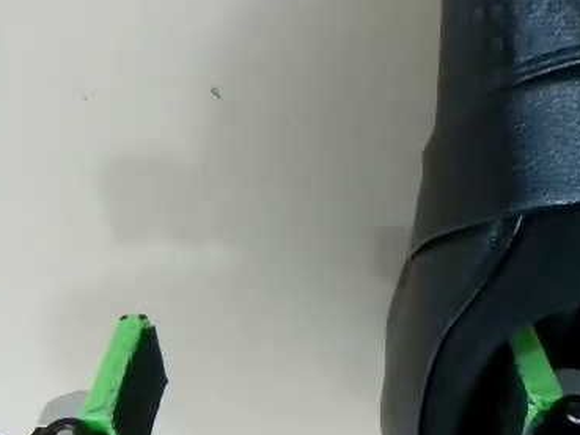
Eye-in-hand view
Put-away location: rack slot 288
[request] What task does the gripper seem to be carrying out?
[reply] It seems to be getting ready to pick up or move a black shoe.
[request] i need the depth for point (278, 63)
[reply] 16.3 centimeters
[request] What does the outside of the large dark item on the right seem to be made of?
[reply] It seems to be made of leather or a leather-like material.
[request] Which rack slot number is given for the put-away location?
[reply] The put-away location is rack slot 288.
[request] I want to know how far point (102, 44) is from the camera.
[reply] 16.3 centimeters
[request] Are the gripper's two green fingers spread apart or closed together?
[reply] The two green fingers are spread wide apart.
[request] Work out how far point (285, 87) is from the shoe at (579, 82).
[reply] 9.6 centimeters
